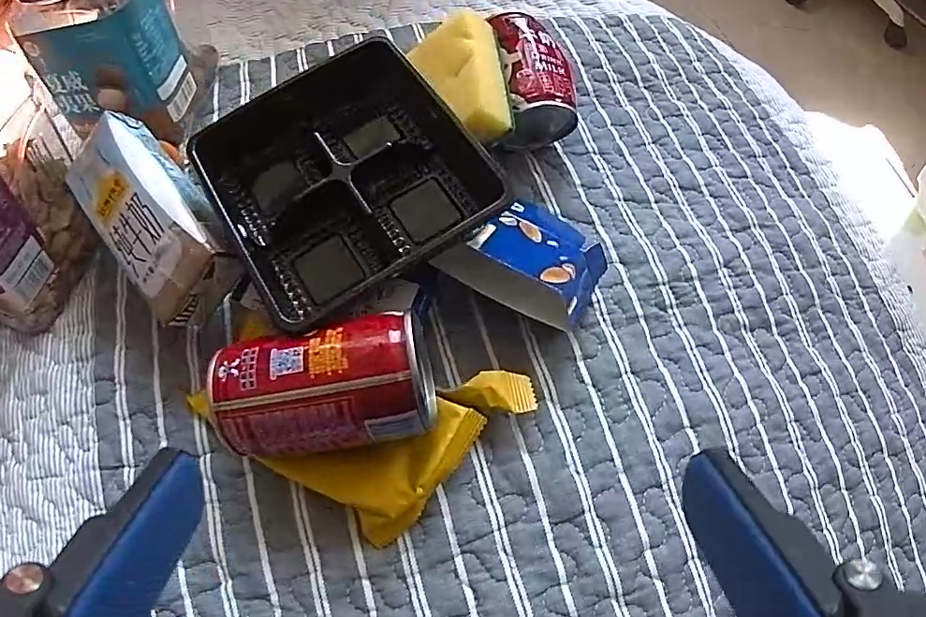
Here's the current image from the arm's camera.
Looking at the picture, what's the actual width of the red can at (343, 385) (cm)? 4.3 cm.
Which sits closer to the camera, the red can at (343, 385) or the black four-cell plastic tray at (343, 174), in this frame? The red can.
